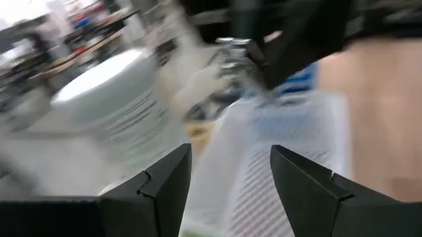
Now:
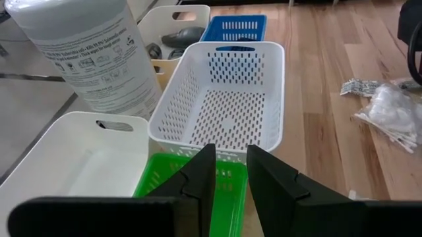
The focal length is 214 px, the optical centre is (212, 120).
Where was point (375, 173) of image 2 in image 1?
out of view
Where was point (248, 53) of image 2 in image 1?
[300, 109]
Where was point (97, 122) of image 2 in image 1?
hidden
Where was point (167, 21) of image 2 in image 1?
[215, 80]
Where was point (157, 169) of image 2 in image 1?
out of view
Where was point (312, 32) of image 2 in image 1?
[384, 70]
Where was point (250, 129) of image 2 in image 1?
hidden
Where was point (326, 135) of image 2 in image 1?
out of view
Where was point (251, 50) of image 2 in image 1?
[303, 104]
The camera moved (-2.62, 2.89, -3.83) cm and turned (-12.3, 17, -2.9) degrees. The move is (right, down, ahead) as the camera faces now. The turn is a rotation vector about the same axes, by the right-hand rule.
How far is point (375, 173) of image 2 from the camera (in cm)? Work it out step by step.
Same point in image 1: out of view, so can't triangulate
Estimated depth ≈ 26.3 cm
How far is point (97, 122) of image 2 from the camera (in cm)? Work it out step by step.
Same point in image 1: hidden, so can't triangulate
Estimated depth ≈ 29.3 cm
